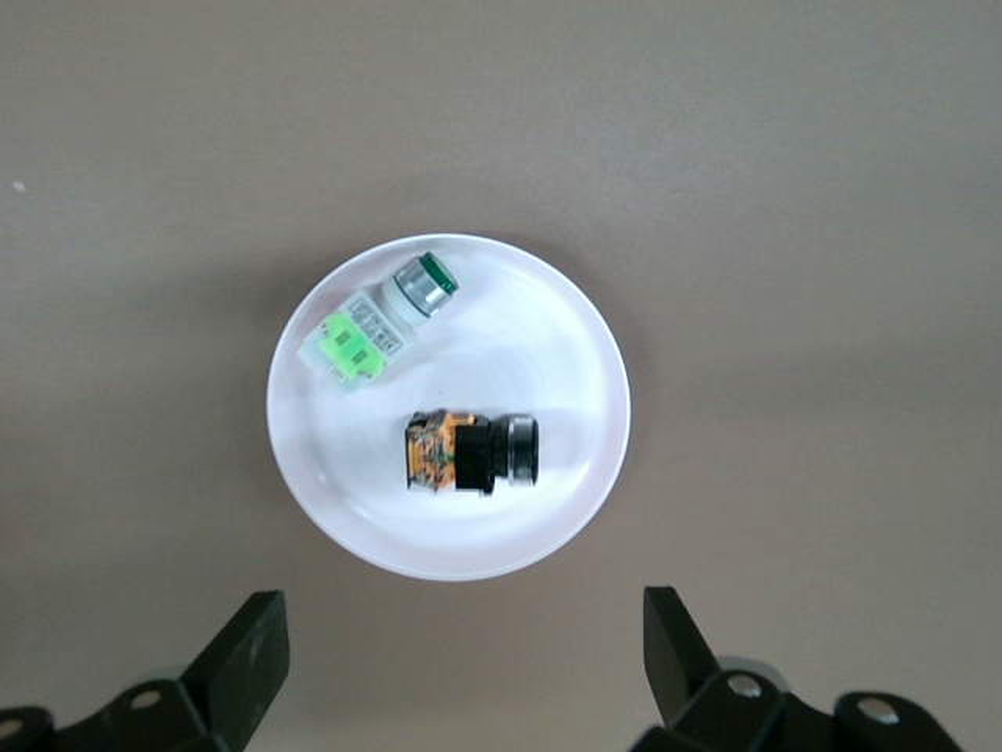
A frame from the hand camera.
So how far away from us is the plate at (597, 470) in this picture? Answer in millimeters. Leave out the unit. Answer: 324
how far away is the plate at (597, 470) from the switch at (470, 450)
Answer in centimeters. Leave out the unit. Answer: 7.1
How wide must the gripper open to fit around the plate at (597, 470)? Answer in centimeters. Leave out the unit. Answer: 18.6
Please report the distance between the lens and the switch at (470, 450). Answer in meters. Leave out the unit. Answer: 0.304
